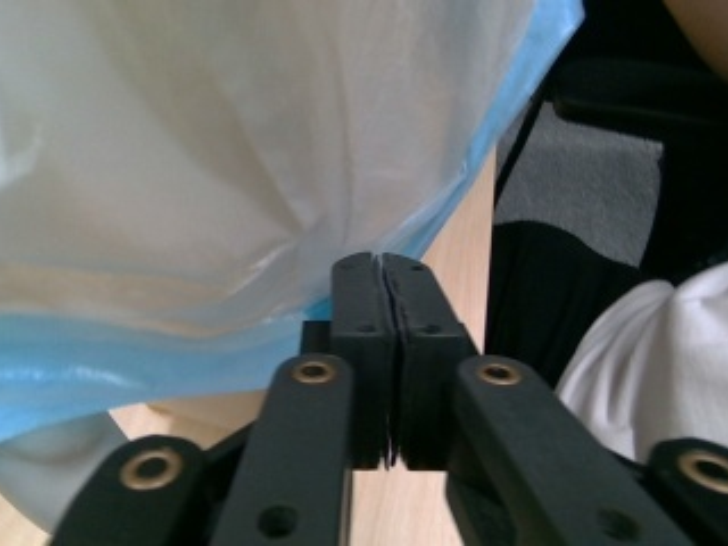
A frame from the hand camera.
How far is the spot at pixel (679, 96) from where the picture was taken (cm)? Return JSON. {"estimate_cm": 40.6}
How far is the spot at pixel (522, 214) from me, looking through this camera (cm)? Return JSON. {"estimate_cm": 127.6}
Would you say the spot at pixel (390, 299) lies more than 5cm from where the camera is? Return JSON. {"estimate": true}
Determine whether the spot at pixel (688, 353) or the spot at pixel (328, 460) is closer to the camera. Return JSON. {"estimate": "spot at pixel (328, 460)"}
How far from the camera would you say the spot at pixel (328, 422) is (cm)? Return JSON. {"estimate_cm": 6.2}
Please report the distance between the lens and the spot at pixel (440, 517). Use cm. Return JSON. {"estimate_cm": 26.9}
